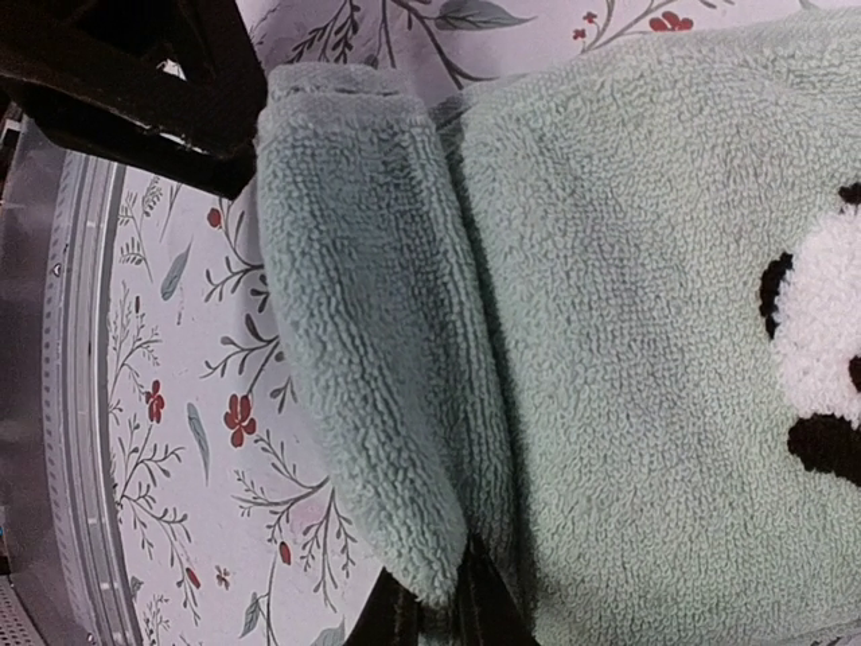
1. Seen from the wrist camera, is moving the green towel near x=521, y=288 toward the black-and-white panda motif near x=811, y=285 a move to the right or to the left?
right
2. Would a robot that picked up the black-and-white panda motif near x=811, y=285 and carried it to the green towel near x=521, y=288 need to move it farther from the camera or closer to the camera?
farther
